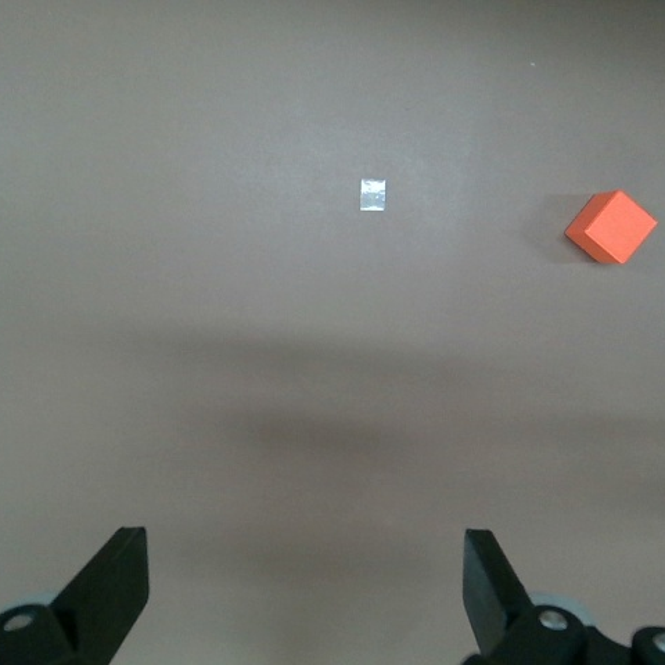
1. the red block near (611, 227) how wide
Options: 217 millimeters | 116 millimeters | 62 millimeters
62 millimeters
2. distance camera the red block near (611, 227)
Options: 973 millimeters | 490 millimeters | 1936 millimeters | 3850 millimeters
490 millimeters
